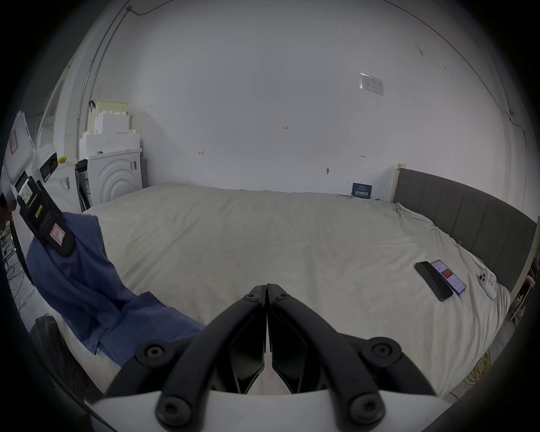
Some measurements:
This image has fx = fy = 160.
Q1. How much distance separates the camera from the spot at (353, 200)?
A1. 0.978 m

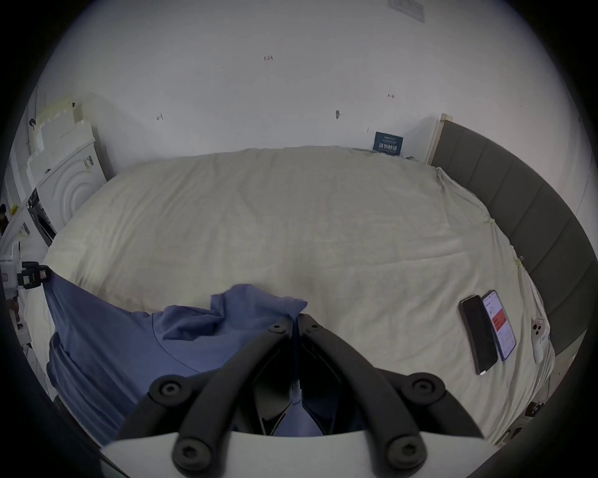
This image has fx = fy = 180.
Q2. How much distance separates the camera from the spot at (319, 339)?
A2. 0.074 m

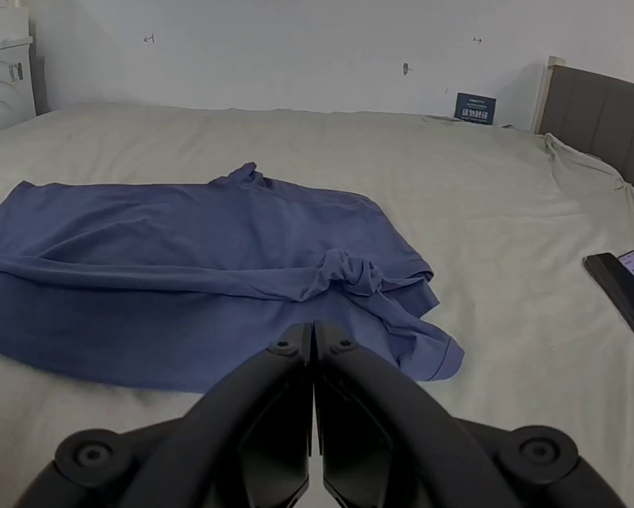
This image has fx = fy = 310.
Q3. How much distance separates the camera from the spot at (265, 371)?
A3. 0.082 m

